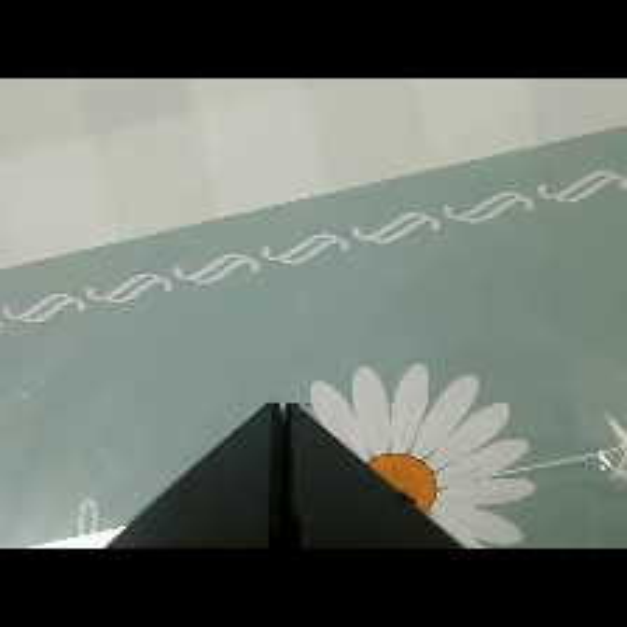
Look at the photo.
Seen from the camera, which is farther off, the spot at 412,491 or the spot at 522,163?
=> The spot at 412,491
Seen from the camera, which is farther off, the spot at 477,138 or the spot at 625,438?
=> The spot at 625,438
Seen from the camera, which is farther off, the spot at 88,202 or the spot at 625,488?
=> The spot at 625,488
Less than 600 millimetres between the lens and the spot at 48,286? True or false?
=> True
